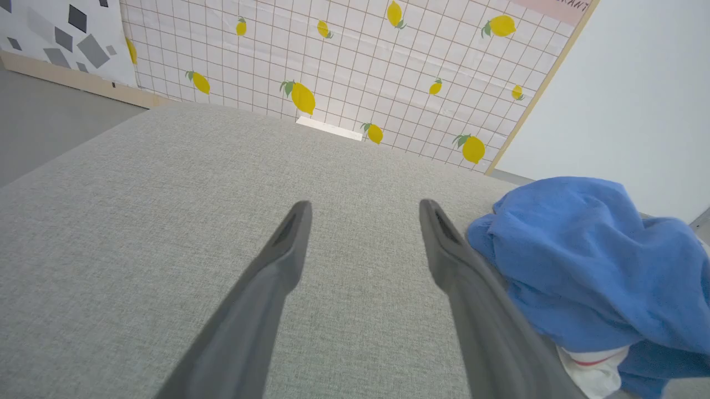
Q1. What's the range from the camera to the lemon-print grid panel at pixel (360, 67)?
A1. around 80.0 centimeters

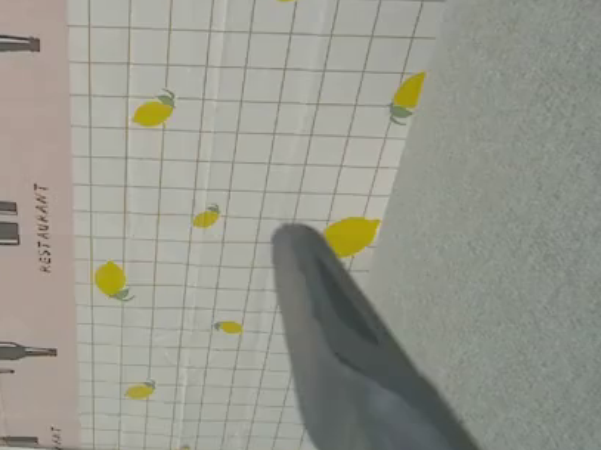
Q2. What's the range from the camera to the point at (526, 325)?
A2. around 31.0 centimeters

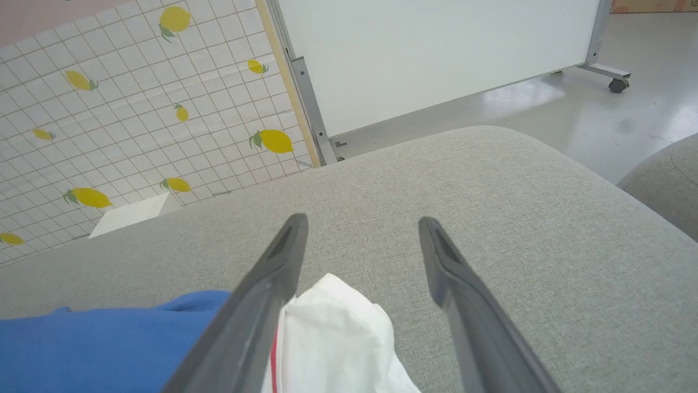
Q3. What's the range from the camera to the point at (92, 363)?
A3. around 18.8 centimeters

